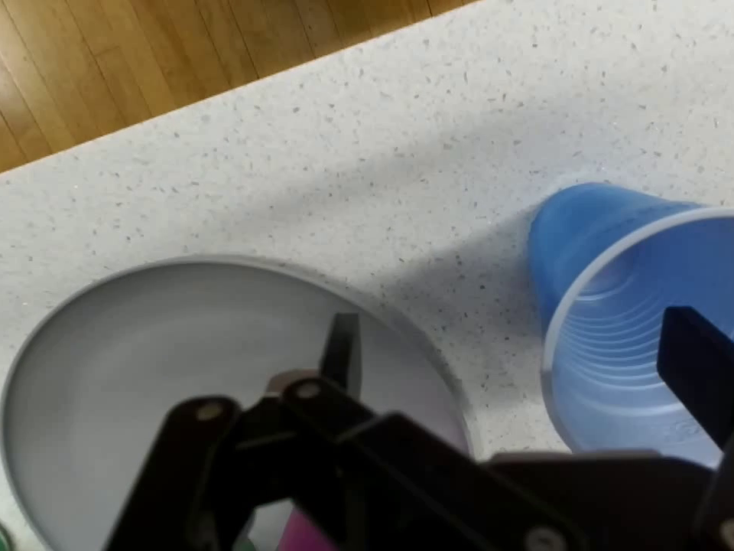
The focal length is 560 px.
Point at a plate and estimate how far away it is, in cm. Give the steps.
Pixel: (184, 330)
Opposite edges: (0, 440), (413, 329)
Size in pixels = sqrt((413 - 0)**2 + (440 - 329)**2) = 428 px
Actual size ~ 23.7 cm
Distance from the camera = focal length * actual size / size in pixels = 560 * 23.7 / 428 = 31.0 cm
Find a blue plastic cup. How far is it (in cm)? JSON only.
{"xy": [677, 239], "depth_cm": 23.6}
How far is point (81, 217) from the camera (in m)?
0.278
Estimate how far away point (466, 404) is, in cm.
30.6
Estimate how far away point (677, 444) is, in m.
0.192
